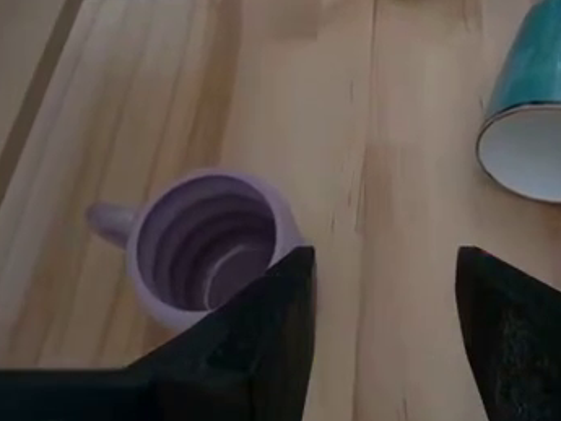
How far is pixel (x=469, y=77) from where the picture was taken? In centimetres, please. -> Roughly 40.1 cm from the viewpoint.
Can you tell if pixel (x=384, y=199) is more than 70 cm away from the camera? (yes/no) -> No
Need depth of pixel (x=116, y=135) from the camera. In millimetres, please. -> Its depth is about 436 mm.
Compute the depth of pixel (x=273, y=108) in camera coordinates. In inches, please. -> Pixel (x=273, y=108) sits about 16.6 in away.
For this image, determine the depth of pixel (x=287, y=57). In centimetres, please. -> I'd say 44.2 cm.
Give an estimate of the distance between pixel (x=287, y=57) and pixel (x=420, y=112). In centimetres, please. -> Straight line: 12.5 cm.
